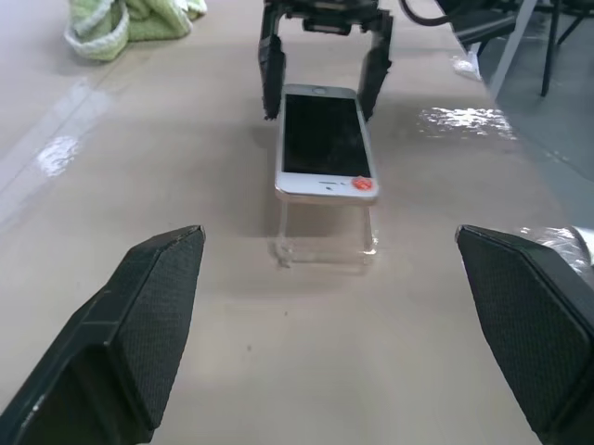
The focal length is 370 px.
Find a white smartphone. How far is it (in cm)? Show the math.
Location: (325, 159)
Opposite edges: (278, 140), (368, 147)
Apparent span = sqrt((368 - 278)^2 + (147 - 140)^2) = 90 px
Real span ≈ 5.4 cm
Distance = focal length * real span / apparent span = 370 * 5.4 / 90 = 22.2 cm
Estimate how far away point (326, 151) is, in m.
0.22
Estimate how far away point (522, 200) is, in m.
0.24
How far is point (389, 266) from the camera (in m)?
0.20
